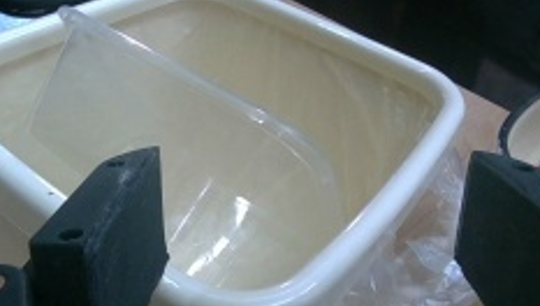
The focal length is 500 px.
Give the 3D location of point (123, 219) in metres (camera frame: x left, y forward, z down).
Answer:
(0.023, 0.079, 0.010)

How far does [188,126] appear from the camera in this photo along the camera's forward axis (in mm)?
163

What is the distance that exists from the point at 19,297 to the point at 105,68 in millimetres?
117

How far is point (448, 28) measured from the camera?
53.29 inches

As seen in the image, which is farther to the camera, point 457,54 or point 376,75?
point 457,54

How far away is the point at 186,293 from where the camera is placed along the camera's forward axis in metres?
0.117

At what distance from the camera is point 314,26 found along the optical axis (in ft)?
0.781

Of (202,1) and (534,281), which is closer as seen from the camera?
(534,281)

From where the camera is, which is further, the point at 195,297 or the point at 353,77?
the point at 353,77

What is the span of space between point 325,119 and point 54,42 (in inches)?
5.03

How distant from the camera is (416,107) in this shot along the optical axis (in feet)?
0.718

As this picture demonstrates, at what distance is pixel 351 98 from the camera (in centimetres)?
24.0

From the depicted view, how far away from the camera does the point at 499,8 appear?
124.7cm

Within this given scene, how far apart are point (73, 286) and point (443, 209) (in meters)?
0.152

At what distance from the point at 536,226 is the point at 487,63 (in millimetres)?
1364

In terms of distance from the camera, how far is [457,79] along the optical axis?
1385mm

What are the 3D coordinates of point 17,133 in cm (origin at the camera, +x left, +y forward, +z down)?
(10.3, 20.3, -0.8)

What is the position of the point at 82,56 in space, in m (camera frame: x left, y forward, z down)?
(0.063, 0.169, -0.032)

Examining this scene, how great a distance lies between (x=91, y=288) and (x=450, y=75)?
1.446m

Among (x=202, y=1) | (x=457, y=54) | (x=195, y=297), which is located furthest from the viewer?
(x=457, y=54)

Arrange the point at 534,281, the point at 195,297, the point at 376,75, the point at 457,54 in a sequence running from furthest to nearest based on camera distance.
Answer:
the point at 457,54
the point at 376,75
the point at 195,297
the point at 534,281

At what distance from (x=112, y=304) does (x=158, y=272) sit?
0.030m

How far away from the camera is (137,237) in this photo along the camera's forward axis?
85mm
